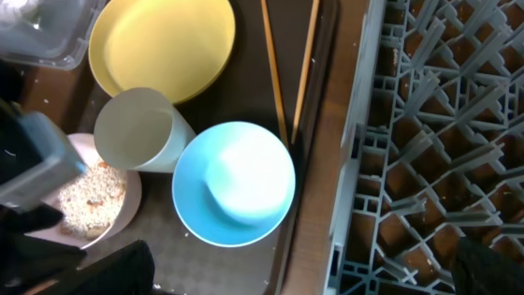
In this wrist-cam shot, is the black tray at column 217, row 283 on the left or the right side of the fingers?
Left
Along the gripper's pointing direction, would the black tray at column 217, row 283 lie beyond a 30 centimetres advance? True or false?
False
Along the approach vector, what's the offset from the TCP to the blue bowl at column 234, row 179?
Around 22.0 centimetres
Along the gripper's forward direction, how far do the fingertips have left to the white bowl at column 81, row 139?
Around 21.9 centimetres
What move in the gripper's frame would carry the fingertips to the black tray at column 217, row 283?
Left: 8.3 centimetres, then down: 17.9 centimetres, then forward: 15.8 centimetres
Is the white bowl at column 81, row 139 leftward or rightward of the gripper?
Left
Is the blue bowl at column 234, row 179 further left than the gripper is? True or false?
True
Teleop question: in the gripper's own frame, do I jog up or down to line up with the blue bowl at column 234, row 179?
Down
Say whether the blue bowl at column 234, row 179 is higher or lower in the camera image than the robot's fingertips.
Higher
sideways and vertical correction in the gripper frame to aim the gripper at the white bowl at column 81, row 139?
Left: 22.5 centimetres, then down: 4.4 centimetres
